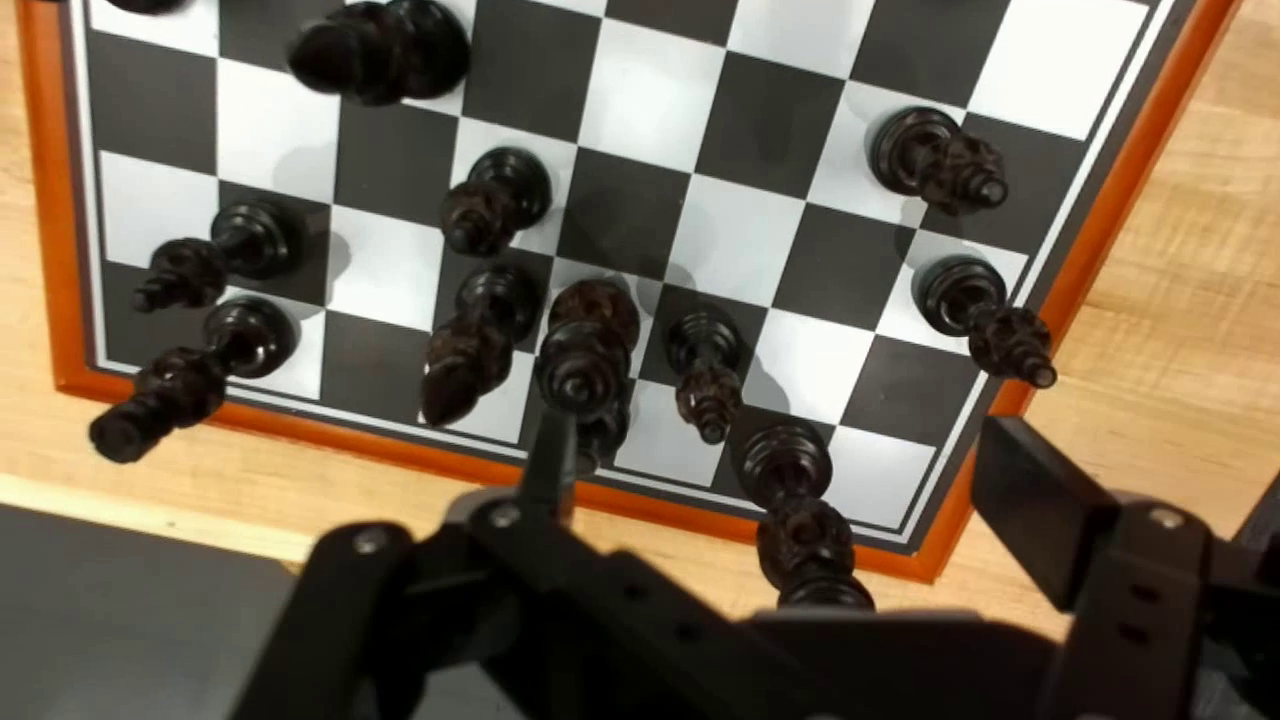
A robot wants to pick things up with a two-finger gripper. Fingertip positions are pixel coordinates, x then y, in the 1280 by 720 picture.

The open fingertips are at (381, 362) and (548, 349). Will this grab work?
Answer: Yes

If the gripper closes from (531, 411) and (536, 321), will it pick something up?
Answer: No

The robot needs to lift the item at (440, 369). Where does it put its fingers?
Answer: [[447, 265], [483, 441]]

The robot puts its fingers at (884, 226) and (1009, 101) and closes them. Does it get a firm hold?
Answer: Yes

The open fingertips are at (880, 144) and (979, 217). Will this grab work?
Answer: Yes

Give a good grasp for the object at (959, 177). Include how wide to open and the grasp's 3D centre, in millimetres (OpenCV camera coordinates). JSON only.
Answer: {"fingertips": [[856, 252], [1050, 79]], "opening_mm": 66, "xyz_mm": [86, -53, 204]}

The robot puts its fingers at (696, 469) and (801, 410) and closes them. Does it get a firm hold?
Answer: No

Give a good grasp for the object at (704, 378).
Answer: [[653, 408], [763, 349]]

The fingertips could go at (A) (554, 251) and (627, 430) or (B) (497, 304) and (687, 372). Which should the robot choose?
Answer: A

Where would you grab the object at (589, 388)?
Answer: [[543, 240], [630, 440]]

